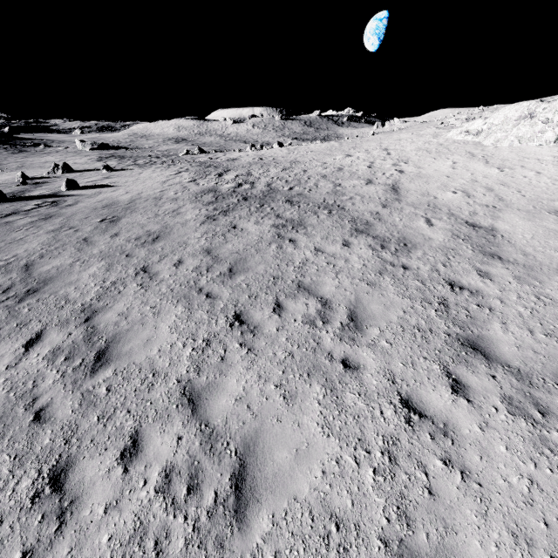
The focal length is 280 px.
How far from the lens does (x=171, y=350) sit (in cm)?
621

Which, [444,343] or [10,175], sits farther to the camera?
[10,175]

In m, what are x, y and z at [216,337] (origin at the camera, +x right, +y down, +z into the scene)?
(-1.44, 1.36, 6.45)

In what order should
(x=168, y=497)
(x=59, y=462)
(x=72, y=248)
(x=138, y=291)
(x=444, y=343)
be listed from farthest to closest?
1. (x=72, y=248)
2. (x=138, y=291)
3. (x=444, y=343)
4. (x=59, y=462)
5. (x=168, y=497)

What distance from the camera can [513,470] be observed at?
4.07 metres

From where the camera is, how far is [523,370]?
211 inches

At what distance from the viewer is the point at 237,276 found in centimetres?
855

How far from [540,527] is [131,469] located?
225 inches

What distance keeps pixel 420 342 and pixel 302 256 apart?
15.1 ft

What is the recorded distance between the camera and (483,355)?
18.7 ft

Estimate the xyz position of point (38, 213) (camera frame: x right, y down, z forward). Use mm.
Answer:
(-12013, -3292, 13953)

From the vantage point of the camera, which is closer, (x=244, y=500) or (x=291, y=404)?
(x=244, y=500)

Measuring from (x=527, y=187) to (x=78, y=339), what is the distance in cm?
1761

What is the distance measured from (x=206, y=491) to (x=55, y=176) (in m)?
35.2

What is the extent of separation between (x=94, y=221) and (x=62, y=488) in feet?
38.7

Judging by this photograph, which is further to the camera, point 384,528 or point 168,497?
point 168,497

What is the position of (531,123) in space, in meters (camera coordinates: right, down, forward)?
(14.86, -9.16, 16.42)

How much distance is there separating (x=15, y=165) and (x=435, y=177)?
52624 millimetres

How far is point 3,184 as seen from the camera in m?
25.5

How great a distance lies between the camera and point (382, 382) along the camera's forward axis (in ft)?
17.5

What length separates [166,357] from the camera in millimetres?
6059

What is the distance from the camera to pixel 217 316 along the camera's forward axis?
7.07 m

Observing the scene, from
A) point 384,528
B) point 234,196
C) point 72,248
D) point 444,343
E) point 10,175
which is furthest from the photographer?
point 10,175
